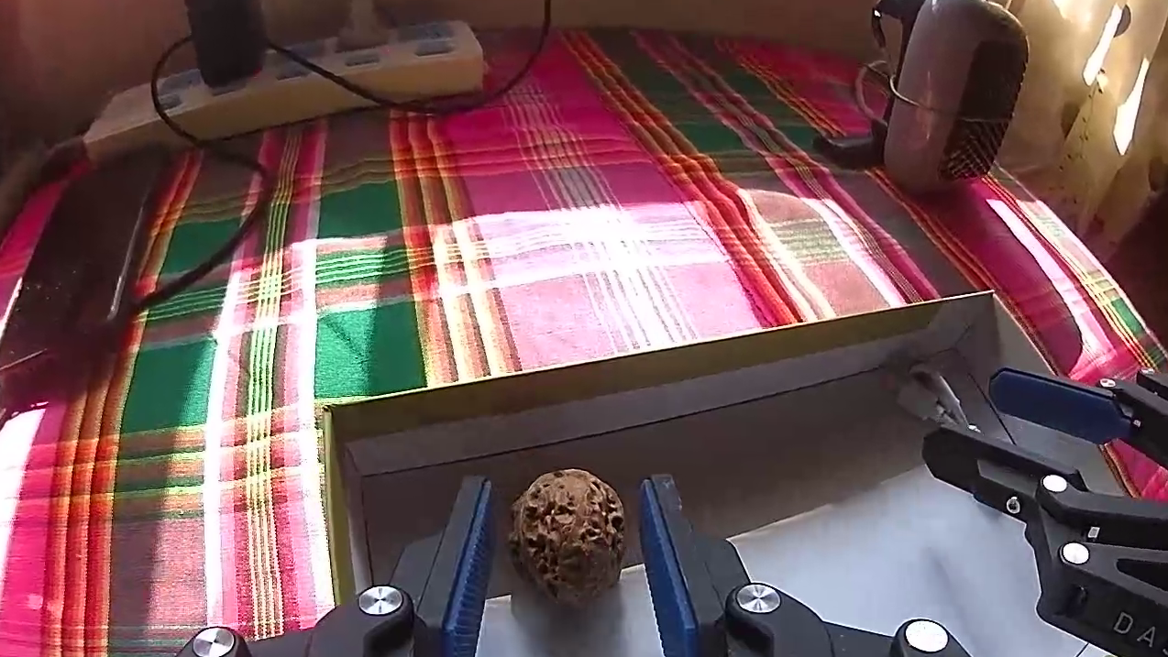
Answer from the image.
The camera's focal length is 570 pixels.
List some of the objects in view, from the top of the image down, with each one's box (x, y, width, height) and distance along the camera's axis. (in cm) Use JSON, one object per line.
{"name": "white power strip", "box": [83, 21, 402, 141], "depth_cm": 28.8}
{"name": "brown walnut", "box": [509, 469, 116, 137], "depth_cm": 11.9}

